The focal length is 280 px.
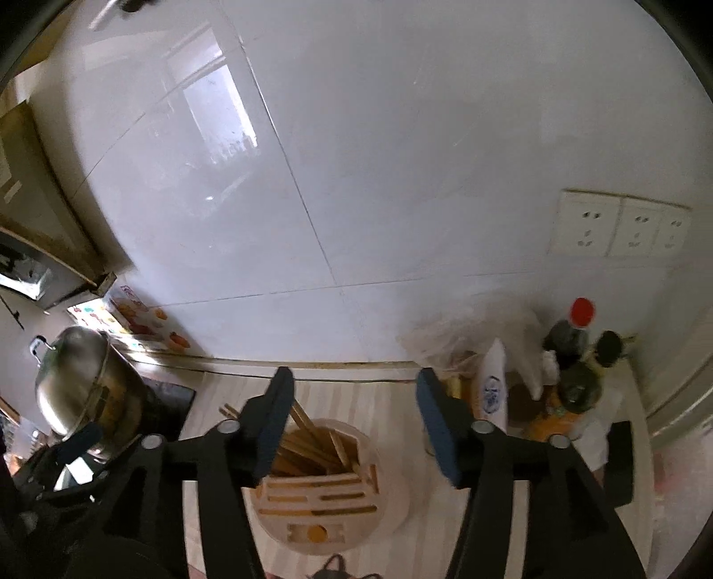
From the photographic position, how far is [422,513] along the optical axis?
1.003ft

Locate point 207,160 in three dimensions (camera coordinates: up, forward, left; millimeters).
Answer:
(148, 223, 152)

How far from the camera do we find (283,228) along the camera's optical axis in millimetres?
283

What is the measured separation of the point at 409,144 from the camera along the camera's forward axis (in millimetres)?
199

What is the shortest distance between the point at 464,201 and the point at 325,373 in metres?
0.385

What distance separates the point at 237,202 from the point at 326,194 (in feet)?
0.330

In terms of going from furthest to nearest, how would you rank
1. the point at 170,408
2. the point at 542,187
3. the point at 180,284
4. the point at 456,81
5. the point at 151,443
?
the point at 170,408 > the point at 180,284 > the point at 542,187 > the point at 456,81 > the point at 151,443

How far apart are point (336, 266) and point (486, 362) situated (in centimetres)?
21.1

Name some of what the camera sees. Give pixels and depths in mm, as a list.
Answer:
- white tiled wall (401,156): 208 mm
- plastic bag (473,339): 323 mm

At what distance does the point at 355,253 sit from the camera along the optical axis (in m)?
0.296

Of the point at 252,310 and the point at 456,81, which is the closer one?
the point at 456,81

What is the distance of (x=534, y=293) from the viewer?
29.3 cm

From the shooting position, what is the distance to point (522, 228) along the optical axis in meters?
0.234

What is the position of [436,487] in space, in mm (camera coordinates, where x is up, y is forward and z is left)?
(-274, 328, -122)

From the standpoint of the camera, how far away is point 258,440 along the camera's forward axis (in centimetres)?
7.4

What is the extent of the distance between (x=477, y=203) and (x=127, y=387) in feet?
2.242

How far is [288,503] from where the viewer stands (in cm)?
19.9

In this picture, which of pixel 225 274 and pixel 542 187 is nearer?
pixel 542 187
